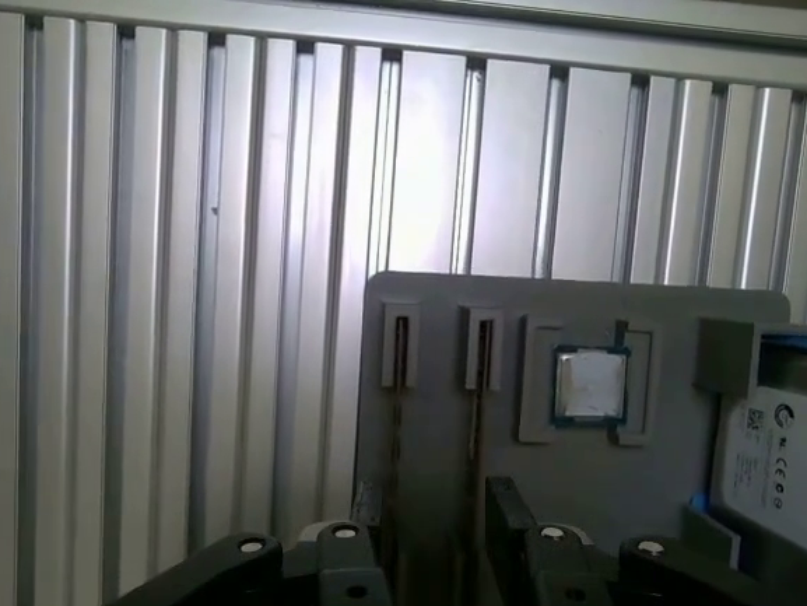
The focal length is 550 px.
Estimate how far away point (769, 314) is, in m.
0.264
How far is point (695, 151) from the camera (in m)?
0.263
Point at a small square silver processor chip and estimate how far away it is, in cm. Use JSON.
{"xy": [589, 377], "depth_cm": 25.0}
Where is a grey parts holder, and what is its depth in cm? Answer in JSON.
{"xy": [462, 405], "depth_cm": 25.8}
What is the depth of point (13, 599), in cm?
26.5
